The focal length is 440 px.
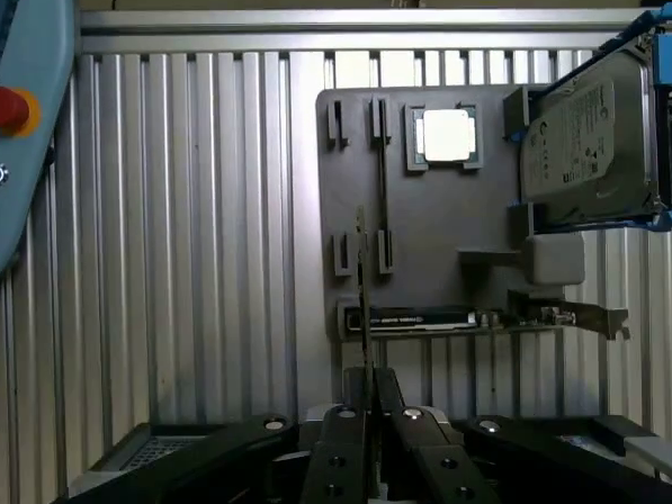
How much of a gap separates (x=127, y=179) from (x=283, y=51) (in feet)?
0.572

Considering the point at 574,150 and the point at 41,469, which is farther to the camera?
the point at 41,469

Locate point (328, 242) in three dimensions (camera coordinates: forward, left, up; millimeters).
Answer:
(379, 7, 8)

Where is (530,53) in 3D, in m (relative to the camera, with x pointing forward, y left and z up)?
(0.397, -0.175, 0.178)

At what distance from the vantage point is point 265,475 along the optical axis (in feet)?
0.324

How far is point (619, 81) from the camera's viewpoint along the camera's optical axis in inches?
10.10

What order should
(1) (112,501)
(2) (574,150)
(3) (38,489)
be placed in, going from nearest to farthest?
(1) (112,501) → (2) (574,150) → (3) (38,489)

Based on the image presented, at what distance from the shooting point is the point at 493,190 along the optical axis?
383 millimetres

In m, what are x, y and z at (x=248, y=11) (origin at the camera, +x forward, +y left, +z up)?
(0.383, 0.076, 0.208)

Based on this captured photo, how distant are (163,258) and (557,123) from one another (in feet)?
1.078

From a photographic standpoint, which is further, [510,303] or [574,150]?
[510,303]

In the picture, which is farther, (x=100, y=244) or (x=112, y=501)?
(x=100, y=244)

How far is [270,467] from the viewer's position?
99 mm

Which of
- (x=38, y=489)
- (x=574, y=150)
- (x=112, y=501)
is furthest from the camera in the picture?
(x=38, y=489)

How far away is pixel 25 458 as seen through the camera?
373 millimetres

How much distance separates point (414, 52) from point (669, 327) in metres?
0.343

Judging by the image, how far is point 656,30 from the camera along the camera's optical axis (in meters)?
0.235

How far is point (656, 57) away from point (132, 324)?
40.8 centimetres

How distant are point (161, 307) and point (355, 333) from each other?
0.559 ft

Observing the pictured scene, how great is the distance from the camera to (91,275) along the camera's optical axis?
377 mm

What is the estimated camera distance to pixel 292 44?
386 mm

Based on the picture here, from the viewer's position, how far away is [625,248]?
40.4 centimetres

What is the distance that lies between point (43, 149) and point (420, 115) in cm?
30.5
